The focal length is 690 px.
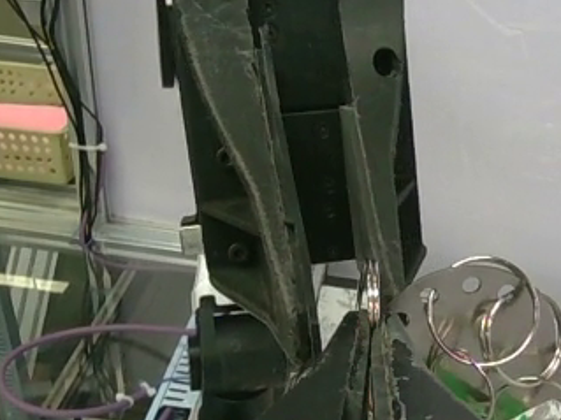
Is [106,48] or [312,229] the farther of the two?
[106,48]

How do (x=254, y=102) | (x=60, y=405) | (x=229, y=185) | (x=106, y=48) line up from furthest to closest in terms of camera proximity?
(x=106, y=48)
(x=60, y=405)
(x=229, y=185)
(x=254, y=102)

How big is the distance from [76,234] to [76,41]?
0.24m

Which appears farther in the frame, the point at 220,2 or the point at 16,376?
the point at 16,376

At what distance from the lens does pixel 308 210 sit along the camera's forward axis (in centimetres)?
22.1

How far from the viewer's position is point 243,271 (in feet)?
0.70

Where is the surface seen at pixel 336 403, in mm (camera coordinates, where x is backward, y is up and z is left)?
(-92, -26, -8)

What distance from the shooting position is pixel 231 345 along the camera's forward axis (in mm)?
535

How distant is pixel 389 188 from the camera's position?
17.1cm

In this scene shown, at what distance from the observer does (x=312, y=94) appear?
0.689ft

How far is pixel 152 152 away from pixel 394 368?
77.4cm

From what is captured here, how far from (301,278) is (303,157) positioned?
0.06 meters

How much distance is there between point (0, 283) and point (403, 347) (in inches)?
32.83

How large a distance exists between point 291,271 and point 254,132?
4.1 centimetres

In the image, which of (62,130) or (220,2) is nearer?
(220,2)

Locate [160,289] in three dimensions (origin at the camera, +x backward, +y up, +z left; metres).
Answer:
(-0.854, -0.096, 0.141)

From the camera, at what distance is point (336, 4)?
0.20 m

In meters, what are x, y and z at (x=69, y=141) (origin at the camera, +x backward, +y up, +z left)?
(-0.858, 0.080, 0.246)

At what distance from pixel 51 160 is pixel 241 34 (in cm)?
81.6

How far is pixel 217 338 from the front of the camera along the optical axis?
537 millimetres

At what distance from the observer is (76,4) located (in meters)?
0.76

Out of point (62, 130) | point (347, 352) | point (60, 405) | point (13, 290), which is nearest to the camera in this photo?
point (347, 352)

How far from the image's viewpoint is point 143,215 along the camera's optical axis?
2.971ft
